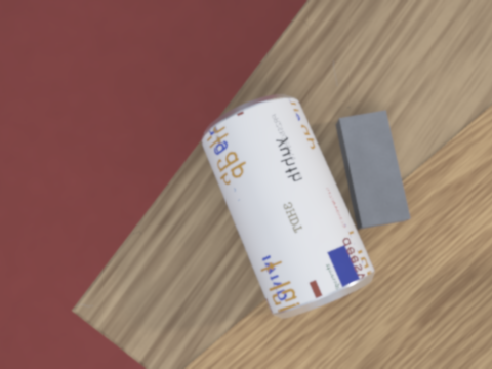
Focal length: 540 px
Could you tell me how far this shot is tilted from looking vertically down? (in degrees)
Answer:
10
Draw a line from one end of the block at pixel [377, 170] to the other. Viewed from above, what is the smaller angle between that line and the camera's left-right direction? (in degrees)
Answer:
80
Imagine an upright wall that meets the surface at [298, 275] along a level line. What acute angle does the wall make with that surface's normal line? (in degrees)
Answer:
21
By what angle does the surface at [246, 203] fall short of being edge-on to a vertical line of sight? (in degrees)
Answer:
46
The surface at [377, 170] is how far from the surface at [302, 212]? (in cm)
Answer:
8.1
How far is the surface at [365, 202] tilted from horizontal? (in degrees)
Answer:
0
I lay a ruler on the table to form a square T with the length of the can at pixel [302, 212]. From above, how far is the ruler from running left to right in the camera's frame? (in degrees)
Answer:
20
